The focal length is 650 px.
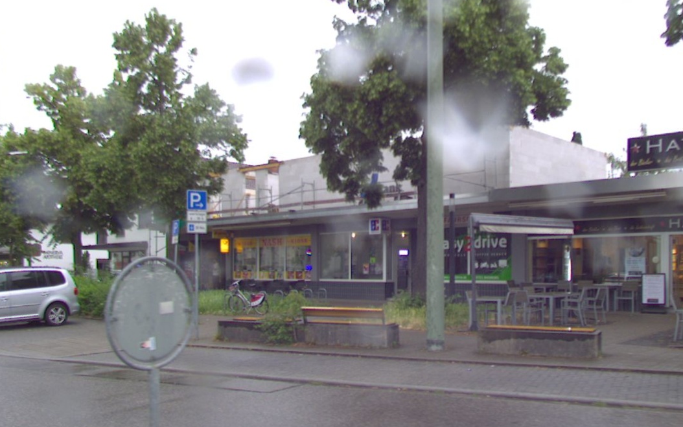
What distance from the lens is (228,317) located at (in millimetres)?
20504

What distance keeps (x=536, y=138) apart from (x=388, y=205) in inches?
234

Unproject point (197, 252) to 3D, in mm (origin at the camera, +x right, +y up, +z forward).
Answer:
(-7921, -2146, 36285)

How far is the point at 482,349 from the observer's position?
35.7ft

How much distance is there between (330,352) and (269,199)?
931 inches

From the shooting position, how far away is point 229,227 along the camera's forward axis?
105 ft

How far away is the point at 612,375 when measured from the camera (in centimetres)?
889

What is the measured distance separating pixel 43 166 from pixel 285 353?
73.7 ft

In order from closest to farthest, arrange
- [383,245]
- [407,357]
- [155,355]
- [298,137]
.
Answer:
1. [407,357]
2. [155,355]
3. [298,137]
4. [383,245]

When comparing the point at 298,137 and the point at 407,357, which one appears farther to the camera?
the point at 298,137

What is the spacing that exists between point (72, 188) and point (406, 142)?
17.2 metres

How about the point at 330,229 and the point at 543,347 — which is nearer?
the point at 543,347

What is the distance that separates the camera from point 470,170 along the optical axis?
2327 centimetres

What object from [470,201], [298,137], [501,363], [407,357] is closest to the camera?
[501,363]

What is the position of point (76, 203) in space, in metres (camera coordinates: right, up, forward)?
(-11.88, 0.39, 29.82)

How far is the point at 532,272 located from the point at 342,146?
9308 mm

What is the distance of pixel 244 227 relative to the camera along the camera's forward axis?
3099 cm

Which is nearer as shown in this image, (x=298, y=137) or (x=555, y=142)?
(x=298, y=137)

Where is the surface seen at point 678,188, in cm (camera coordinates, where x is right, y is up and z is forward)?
(935, 68, 1760)

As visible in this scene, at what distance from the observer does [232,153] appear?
1021 inches

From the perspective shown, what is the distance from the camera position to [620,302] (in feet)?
64.1

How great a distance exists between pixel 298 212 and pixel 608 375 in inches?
792

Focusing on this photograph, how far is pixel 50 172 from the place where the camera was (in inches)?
1330
